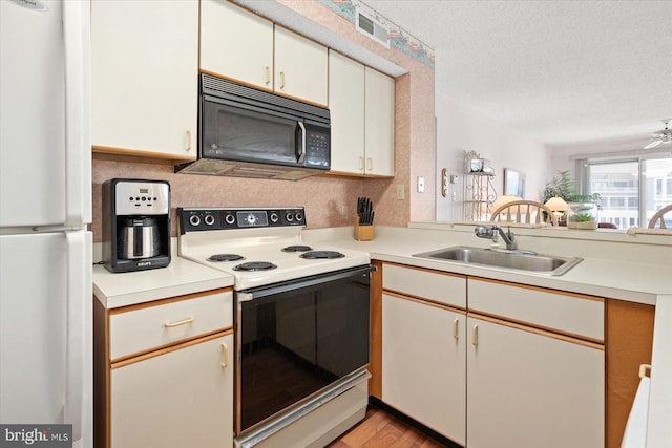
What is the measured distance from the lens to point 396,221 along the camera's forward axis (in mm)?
2439

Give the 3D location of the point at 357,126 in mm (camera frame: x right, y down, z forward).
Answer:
(137, -622, 2154)

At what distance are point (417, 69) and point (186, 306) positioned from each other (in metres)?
2.16

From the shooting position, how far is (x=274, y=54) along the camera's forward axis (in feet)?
5.63

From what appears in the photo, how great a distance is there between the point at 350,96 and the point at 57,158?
5.47ft

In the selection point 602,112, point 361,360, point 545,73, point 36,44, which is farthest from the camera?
point 602,112

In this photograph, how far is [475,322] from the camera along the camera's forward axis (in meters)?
1.41

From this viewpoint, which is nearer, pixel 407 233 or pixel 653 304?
pixel 653 304

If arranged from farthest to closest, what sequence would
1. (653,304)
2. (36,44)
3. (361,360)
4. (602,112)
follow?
(602,112) → (361,360) → (653,304) → (36,44)

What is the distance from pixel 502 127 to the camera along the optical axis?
506 centimetres

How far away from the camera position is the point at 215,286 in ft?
3.88

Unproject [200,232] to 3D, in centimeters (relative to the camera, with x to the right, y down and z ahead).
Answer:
(-67, 4, 168)

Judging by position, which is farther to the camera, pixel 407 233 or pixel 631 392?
pixel 407 233

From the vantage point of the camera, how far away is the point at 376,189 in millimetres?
2566

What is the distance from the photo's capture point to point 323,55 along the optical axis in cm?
195

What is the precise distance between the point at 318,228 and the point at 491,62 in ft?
6.64

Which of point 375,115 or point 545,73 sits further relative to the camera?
point 545,73

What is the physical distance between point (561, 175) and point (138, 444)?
8.20 metres

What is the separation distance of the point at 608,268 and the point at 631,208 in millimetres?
6643

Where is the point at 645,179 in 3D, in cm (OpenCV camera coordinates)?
(569, -81, 622)

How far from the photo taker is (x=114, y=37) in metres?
1.24

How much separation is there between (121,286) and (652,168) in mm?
8268

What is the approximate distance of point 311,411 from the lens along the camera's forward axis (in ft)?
4.78
